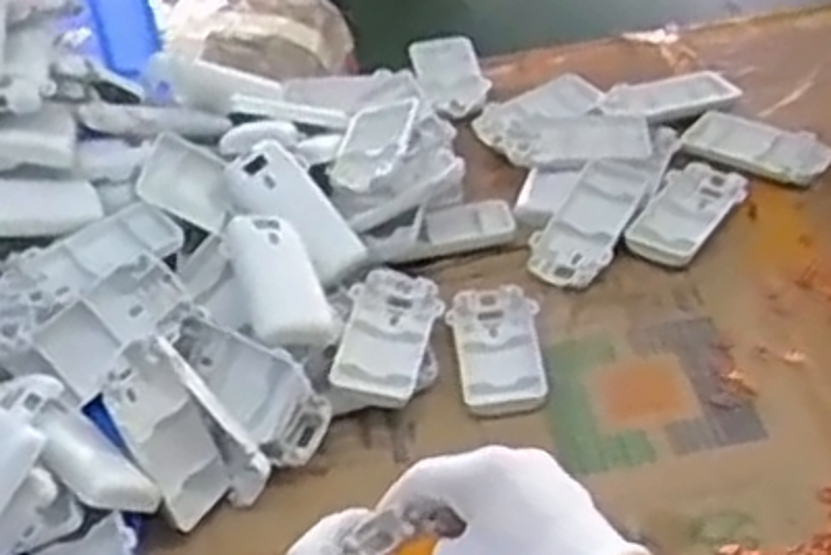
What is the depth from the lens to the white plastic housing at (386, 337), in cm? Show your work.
Edges: (403, 272), (368, 406)
Physical span parallel to the image plane ≈ 7.7 cm
Span in pixels = sqrt((403 - 368)^2 + (406 - 272)^2) = 138 px
Focal length ≈ 1330 px
Depth = focal length * physical span / span in pixels = 1330 * 7.7 / 138 = 74.2 cm
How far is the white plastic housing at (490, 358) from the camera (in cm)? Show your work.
Edges: (489, 288), (505, 416)
Physical span parallel to the image plane ≈ 7.3 cm
Span in pixels = sqrt((505 - 489)^2 + (416 - 288)^2) = 129 px
Depth = focal length * physical span / span in pixels = 1330 * 7.3 / 129 = 75.3 cm
